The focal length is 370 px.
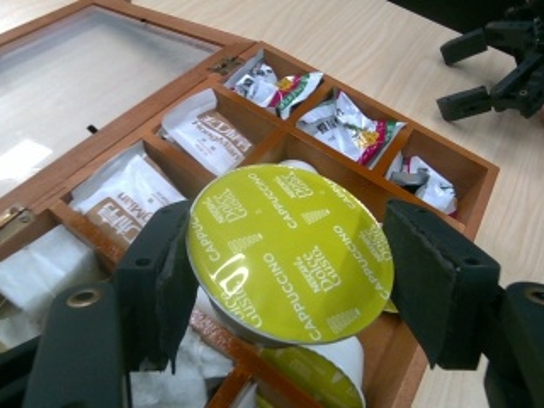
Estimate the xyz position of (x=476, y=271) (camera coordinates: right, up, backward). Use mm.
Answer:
(38, -13, -70)

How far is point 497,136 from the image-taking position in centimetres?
34.5

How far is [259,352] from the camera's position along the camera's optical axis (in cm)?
16.4

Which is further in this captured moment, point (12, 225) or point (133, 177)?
point (133, 177)

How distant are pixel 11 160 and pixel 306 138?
0.660ft

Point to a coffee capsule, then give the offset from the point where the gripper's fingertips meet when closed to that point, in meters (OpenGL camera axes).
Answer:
[286, 255], offset (-0.001, -0.005, 0.024)

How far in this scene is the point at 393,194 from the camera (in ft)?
0.723

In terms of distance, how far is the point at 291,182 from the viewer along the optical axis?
0.108 m

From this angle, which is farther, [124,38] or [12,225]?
[124,38]

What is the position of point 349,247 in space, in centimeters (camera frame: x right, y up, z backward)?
(1.9, -1.1, -9.4)

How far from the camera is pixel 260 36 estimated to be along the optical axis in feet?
1.254

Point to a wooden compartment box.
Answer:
[481, 170]

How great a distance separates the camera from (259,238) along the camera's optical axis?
9.2 cm

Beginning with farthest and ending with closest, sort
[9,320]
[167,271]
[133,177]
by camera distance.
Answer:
[133,177]
[9,320]
[167,271]

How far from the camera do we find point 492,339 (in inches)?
2.77

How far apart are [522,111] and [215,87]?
0.245 m

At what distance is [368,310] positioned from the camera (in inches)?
3.34

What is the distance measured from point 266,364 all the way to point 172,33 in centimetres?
27.0

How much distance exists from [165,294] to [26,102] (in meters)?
0.281
